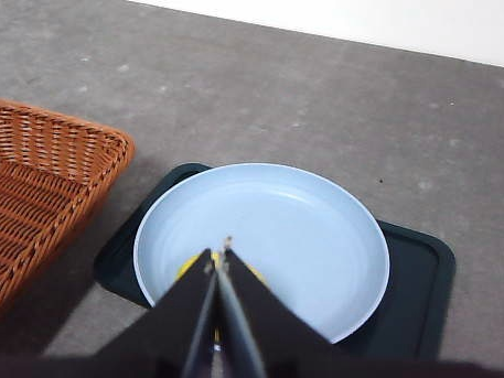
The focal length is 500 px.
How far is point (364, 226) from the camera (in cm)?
41.1
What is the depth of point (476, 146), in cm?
53.1
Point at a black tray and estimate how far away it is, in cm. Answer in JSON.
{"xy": [405, 326], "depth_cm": 36.6}
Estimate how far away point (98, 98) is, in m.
0.627
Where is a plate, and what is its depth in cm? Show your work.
Pixel: (317, 247)
Edges: (142, 219), (388, 270)
Span in pixels = sqrt((388 - 142)^2 + (270 - 219)^2) = 251 px
Actual span ≈ 19.8 cm
Depth = focal length * actual span / span in pixels = 500 * 19.8 / 251 = 39.4 cm
